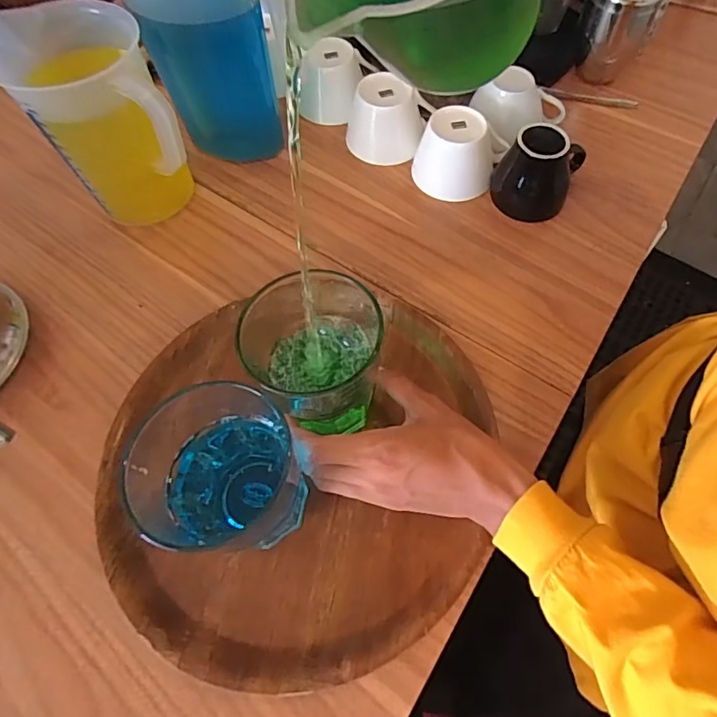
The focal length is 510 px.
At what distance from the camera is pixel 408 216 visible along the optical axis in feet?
1.707

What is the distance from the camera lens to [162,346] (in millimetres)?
472

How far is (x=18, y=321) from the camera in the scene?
49.2 cm

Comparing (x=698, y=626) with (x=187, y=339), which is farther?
(x=187, y=339)

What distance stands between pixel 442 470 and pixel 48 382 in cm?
34.1

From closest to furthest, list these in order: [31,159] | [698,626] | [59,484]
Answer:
[698,626]
[59,484]
[31,159]

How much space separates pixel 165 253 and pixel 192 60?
19.1 centimetres

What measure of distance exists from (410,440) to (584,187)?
36.7cm

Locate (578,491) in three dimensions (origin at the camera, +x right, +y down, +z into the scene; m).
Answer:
(0.217, 0.128, 0.493)

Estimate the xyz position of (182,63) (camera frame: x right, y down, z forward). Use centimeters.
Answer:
(-17.0, -28.9, 48.8)

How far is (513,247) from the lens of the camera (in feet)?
1.626

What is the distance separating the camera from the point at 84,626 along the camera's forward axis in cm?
38.4

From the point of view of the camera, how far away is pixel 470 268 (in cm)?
48.7

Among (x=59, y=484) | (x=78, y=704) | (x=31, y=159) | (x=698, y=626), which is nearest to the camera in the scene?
(x=698, y=626)

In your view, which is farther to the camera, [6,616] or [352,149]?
[352,149]

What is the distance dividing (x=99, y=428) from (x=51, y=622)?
5.21 inches

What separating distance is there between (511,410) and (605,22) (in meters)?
0.466

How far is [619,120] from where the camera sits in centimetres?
56.8

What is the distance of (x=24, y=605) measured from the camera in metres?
0.392

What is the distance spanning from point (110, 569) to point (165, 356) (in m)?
0.159

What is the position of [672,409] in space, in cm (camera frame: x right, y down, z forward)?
(23.5, 3.7, 36.3)

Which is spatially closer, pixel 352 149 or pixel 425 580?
pixel 425 580

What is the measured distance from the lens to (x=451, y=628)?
0.365 m
